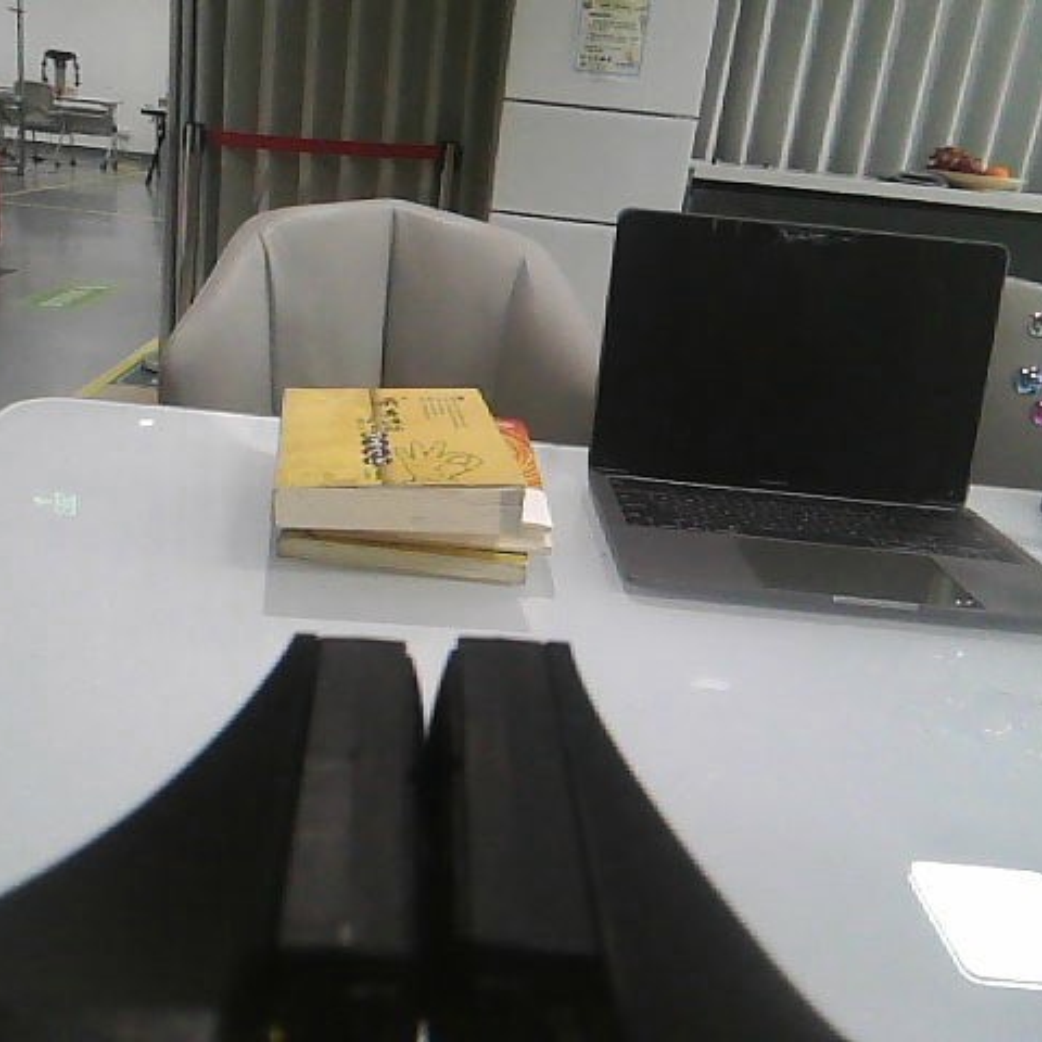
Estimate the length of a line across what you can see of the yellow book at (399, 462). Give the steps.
True size ≈ 14.0 cm
Edges: (278, 462), (515, 462)
Size in pixels = 515 - 278 = 237 px
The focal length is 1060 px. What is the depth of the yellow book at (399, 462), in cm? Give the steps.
Depth = focal length * true size / size in pixels = 1060 * 14.0 / 237 = 62.6 cm
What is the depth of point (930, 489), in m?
0.831
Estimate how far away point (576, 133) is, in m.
3.013
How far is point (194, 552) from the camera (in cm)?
64.1
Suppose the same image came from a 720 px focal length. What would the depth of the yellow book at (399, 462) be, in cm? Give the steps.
Depth = focal length * true size / size in pixels = 720 * 14.0 / 237 = 42.5 cm
